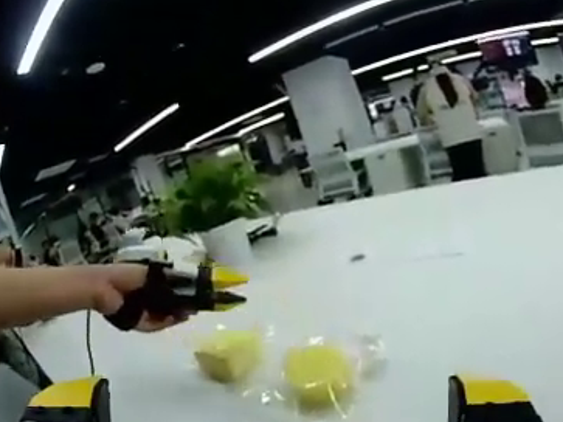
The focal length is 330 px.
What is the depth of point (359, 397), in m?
0.33
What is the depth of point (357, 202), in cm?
125.3
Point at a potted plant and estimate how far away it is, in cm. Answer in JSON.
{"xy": [213, 202], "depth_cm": 91.5}
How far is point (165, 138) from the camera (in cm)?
530.9
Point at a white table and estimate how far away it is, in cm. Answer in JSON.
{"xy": [523, 290], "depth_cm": 37.0}
